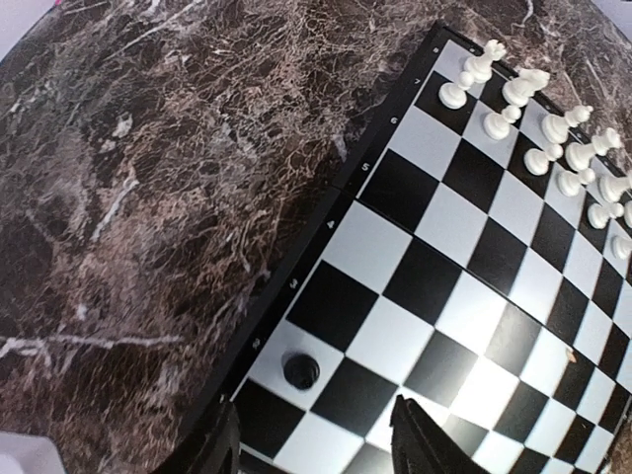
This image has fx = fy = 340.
### Determine the axial distance between the fingertips and the board at x=444, y=283. Measure in centimeters. Roughly is fine. Return JSON.
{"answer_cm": 7}

### need to line up on the pawn at x=497, y=123, how much each way
Measure in centimeters. Roughly is fine. Return JSON. Use signs: + is right and up.
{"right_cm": 10, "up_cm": 8}

### Give me the depth of the white chessmen at x=556, y=125. Measure in centimeters. Roughly is fine. Return JSON.
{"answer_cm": 16}

### Give the two-axis move, ignoring depth, that centers the gripper on the white chessmen at x=556, y=125. Measure in centimeters. Roughly is fine. Return JSON. Count right and up as positive.
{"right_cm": 15, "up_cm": 8}

### which direction should the robot hand go, and how much, to face the board at x=444, y=283 straight on
Measure in centimeters. Roughly is fine. Return JSON. Use signs: + is right and up.
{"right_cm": 6, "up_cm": 0}

### Looking at this photo, what's the depth of the pawn at x=497, y=123, in centimeters? Roughly is fine. Return JSON.
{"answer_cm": 16}

